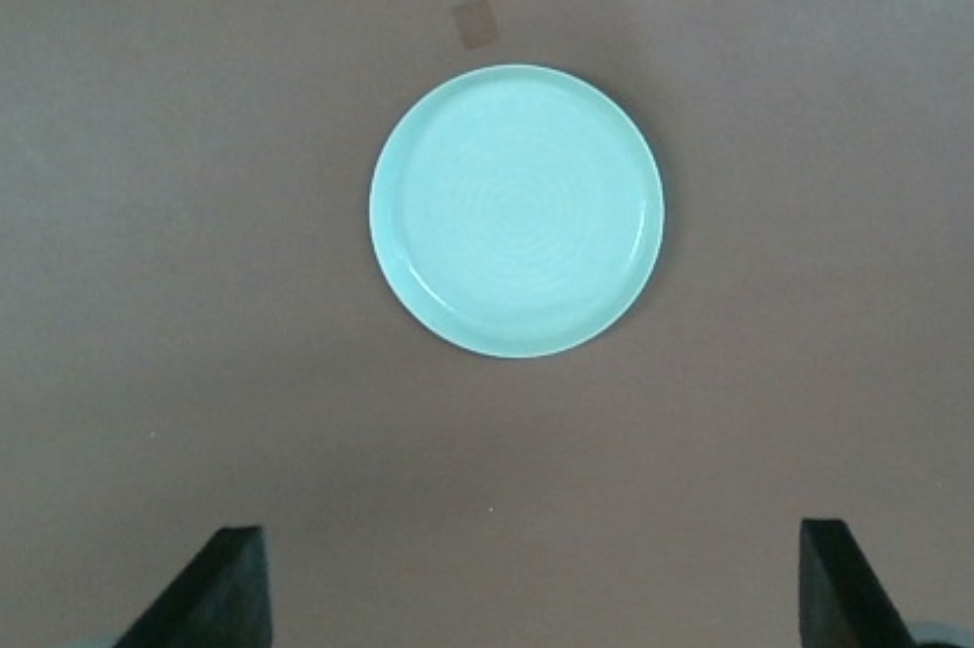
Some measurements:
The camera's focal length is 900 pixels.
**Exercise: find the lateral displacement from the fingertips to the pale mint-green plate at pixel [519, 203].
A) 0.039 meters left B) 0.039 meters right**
A

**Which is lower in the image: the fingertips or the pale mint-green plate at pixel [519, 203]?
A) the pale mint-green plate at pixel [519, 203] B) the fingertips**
B

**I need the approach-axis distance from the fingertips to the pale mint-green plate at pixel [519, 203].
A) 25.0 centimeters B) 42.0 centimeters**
B

